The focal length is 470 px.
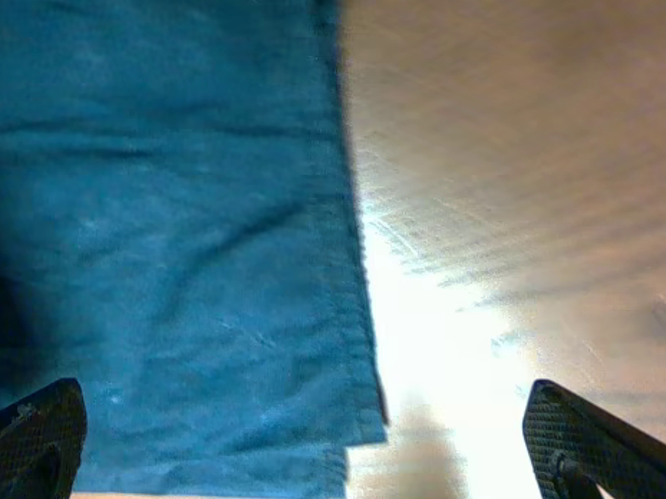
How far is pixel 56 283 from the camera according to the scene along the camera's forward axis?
216mm

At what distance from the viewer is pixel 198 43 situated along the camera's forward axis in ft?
0.53

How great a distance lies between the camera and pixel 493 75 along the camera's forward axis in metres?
0.16

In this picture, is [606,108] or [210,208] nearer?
[606,108]

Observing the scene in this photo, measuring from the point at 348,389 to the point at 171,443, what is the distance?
0.366 ft

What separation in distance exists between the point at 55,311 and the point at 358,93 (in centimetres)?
18.0

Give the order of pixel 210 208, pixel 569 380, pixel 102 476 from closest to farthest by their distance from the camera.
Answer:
pixel 210 208, pixel 569 380, pixel 102 476

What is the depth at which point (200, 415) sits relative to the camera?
246 millimetres

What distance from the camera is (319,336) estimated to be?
0.22 m

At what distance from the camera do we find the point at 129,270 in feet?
0.68

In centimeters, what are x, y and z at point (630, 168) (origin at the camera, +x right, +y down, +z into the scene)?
(10.6, -2.9, 17.1)

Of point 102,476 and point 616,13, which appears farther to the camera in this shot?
point 102,476

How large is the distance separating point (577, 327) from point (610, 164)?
0.232 feet

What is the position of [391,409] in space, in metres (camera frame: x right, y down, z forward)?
(0.028, 0.079, 0.232)

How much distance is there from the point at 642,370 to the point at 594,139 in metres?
0.11

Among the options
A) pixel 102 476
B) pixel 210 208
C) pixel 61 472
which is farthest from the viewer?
pixel 102 476

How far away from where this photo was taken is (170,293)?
0.21 metres

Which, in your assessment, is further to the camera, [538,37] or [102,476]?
[102,476]

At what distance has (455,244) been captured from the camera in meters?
0.19

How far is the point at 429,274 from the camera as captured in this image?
197 millimetres

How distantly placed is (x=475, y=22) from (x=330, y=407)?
18.0cm

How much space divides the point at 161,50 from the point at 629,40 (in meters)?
0.16

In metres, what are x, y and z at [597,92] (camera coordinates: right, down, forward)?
(0.089, -0.053, 0.161)
